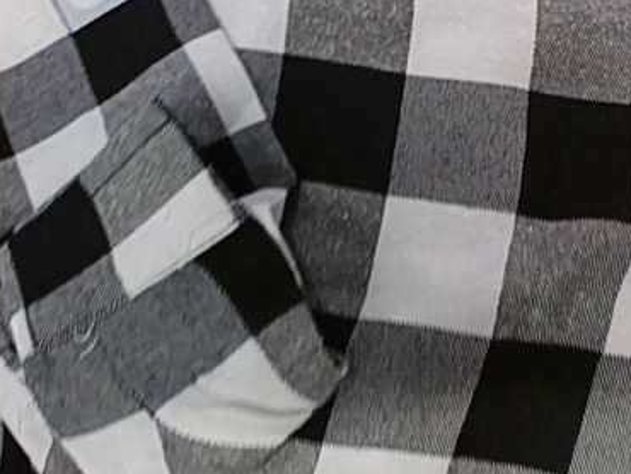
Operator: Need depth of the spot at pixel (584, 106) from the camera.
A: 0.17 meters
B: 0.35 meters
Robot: A
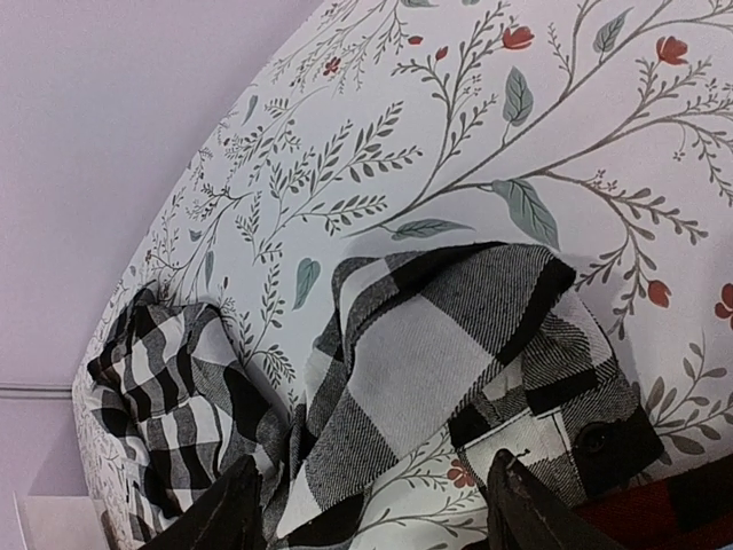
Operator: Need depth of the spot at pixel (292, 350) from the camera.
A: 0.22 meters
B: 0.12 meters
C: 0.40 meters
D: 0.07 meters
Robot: A
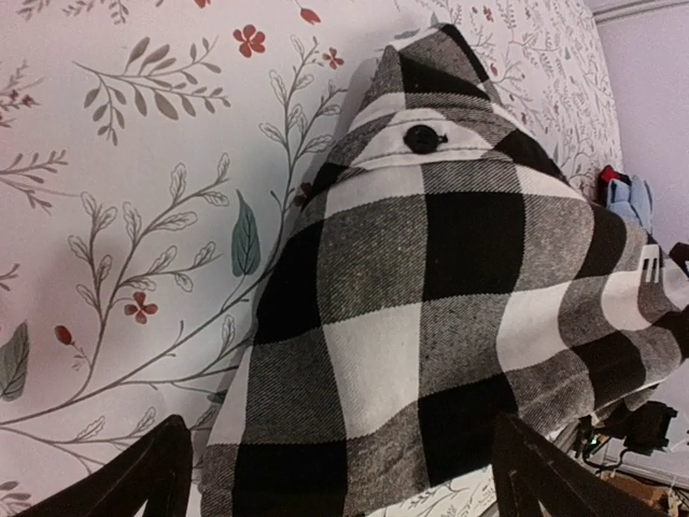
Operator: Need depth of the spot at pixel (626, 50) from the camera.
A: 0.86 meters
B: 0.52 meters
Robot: B
